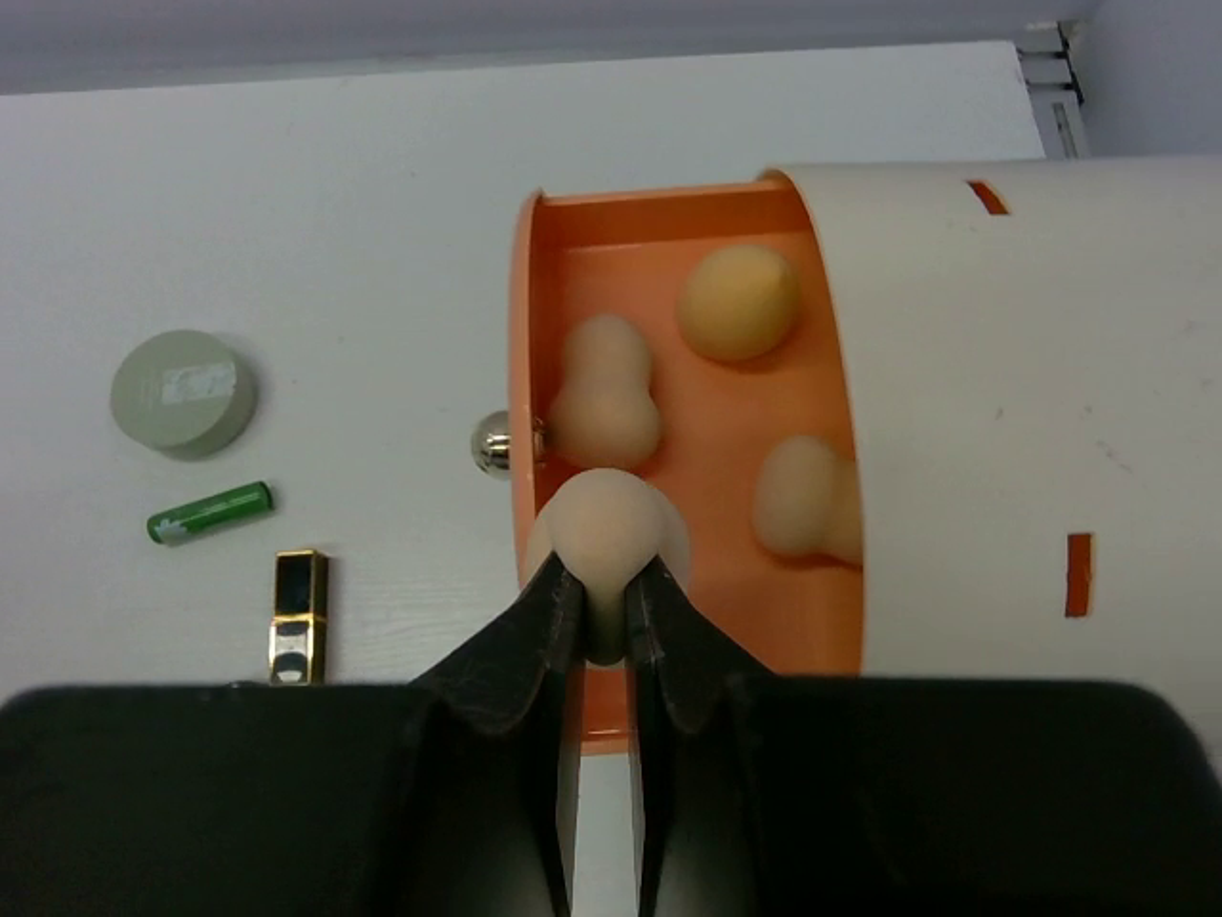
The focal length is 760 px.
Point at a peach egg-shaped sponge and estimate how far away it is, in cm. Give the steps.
Location: (739, 300)
Opposite edges: (678, 303), (799, 303)
Apparent size = 799 − 678 = 121 px
Real size ≈ 4.2 cm
Depth = focal length × real size / apparent size = 760 × 4.2 / 121 = 26.4 cm
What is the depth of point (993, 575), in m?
0.187
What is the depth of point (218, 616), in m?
0.428
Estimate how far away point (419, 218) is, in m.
0.506
